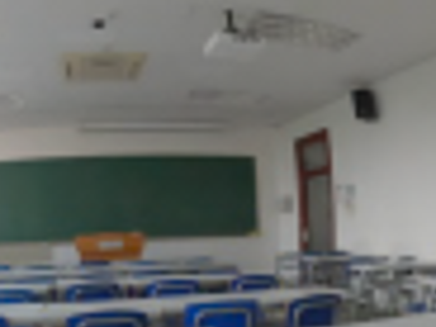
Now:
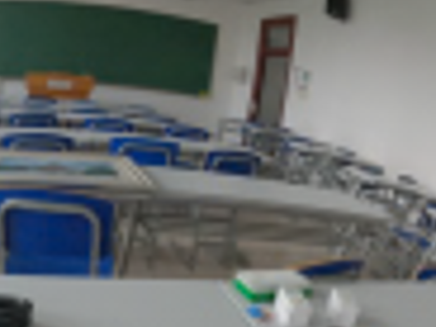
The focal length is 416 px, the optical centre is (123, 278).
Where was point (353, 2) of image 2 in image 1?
[379, 97]
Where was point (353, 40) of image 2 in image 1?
[386, 138]
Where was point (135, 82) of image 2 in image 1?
[183, 232]
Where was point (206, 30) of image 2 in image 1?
[243, 164]
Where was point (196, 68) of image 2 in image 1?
[241, 206]
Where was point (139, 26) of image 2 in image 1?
[179, 172]
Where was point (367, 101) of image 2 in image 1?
[415, 200]
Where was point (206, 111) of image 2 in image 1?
[259, 250]
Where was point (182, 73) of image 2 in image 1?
[228, 214]
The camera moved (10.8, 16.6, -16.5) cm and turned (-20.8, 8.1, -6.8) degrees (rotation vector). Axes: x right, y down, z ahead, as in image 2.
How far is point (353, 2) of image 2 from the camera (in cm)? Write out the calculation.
Same point in image 1: (379, 97)
Lens distortion: too large to triangulate
Depth by eye ≈ 375.3 cm
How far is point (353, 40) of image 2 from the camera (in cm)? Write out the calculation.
Same point in image 1: (386, 138)
Lens distortion: too large to triangulate
Depth by eye ≈ 396.5 cm
